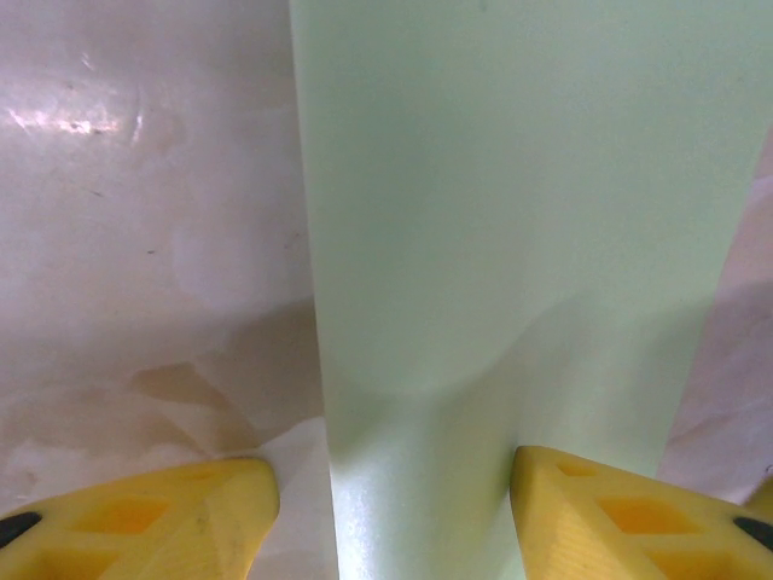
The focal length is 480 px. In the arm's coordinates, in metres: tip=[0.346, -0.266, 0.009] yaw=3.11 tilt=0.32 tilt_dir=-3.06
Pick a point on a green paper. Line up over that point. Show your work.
Green paper: at (529, 168)
Spot straight below the gripper: (382, 467)
Error right in the image ~ 0.023 m
Error up in the image ~ 0.057 m
Image right, in the arm's axes = (cos(yaw), sin(yaw)) = (cos(3.11), sin(3.11)) = (-1.000, 0.032)
Image up, in the arm's axes = (-sin(yaw), cos(yaw)) = (-0.032, -1.000)
Move = error right * image right + error up * image up = 0.023 * (-1.000, 0.032) + 0.057 * (-0.032, -1.000) = (-0.025, -0.056) m
Target = tip + move = (0.346, -0.266) + (-0.025, -0.056) = (0.321, -0.322) m
Distance to move = sqrt((-0.025)**2 + (-0.056)**2) = 0.061 m
Lined up to begin with (within 0.02 m)? 0.061 >= 0.02, so no
